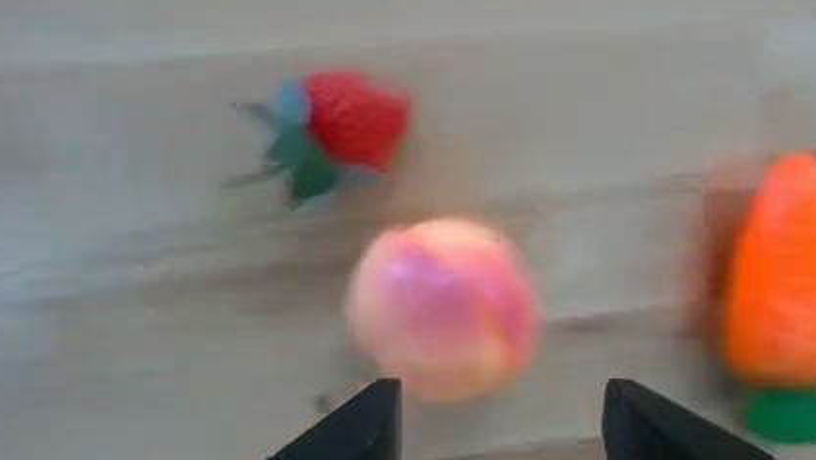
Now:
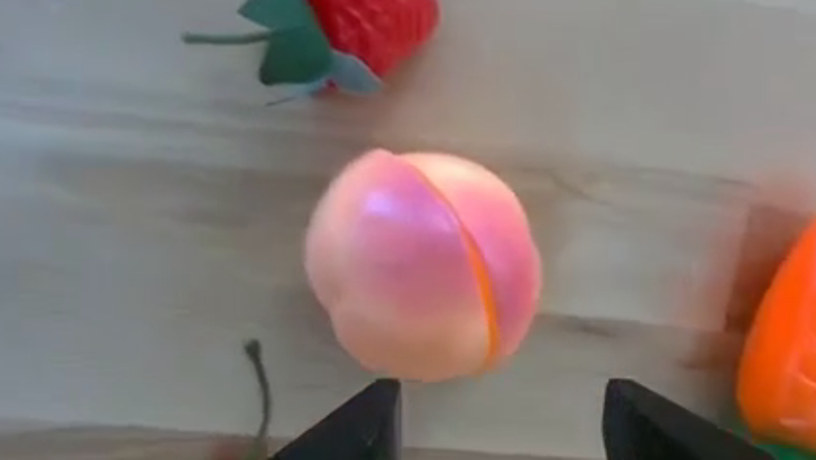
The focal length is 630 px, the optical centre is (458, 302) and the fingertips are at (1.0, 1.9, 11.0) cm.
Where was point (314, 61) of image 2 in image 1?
[327, 174]
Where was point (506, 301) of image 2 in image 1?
[510, 327]
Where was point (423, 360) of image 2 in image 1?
[455, 384]
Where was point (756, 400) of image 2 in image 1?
[741, 356]
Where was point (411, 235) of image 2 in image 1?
[426, 292]
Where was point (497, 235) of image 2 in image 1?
[491, 278]
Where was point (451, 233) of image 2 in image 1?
[455, 285]
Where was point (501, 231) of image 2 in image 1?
[494, 275]
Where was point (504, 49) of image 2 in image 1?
[471, 120]
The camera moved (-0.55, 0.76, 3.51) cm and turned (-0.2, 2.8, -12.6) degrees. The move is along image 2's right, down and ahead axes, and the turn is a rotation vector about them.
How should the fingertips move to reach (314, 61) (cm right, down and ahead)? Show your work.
In image 1: (327, 174)
Lens distortion: small
Corrected for the turn = (327, 174) rotated by (0.2, -2.8, 12.6) degrees = (327, 141)
Shift in y = 141 − 61 = 80 px
Pixels from centre = 141 − 302 = -161 px
Depth = (focal length × move down − pixels from centre × move ahead) ÷ shift = (630 × 0.76 − (-161) × 3.51) ÷ 80 = (478.8 − (-565.11)) ÷ 80 = 1043.91 ÷ 80 = 13.0 cm
Right of the camera = (x − centre x) × depth ÷ focal length = (314 − 458) × 13.0 ÷ 630 = -3.0 cm
Down from the camera = (y − centre y) × depth ÷ focal length = (61 − 302) × 13.0 ÷ 630 = -5.0 cm
From the fingertips = (right, down, depth) − fingertips = (-3.0, -5.0, 13.0) − (1.0, 1.9, 11.0) = (-4.0, -6.9, 2.0) cm
If I closed now, would that point be between the fingertips? no
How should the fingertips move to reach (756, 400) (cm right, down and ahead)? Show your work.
In image 1: (741, 356)
Lens distortion: small
Corrected for the turn = (741, 356) rotated by (0.2, -2.8, 12.6) degrees = (687, 409)
Shift in x = 687 − 756 = -69 px
Pixels from centre = 687 − 458 = 229 px
Depth = (focal length × move right − pixels from centre × move ahead) ÷ shift = (630 × (-0.55) − 229 × 3.51) ÷ (-69) = (-346.5 − 803.79) ÷ (-69) = -1150.29 ÷ (-69) = 16.7 cm
Right of the camera = (x − centre x) × depth ÷ focal length = (756 − 458) × 16.7 ÷ 630 = 7.9 cm
Down from the camera = (y − centre y) × depth ÷ focal length = (400 − 302) × 16.7 ÷ 630 = 2.6 cm
From the fingertips = (right, down, depth) − fingertips = (7.9, 2.6, 16.7) − (1.0, 1.9, 11.0) = (6.9, 0.7, 5.7) cm
If I closed now, would that point be between the fingertips? no
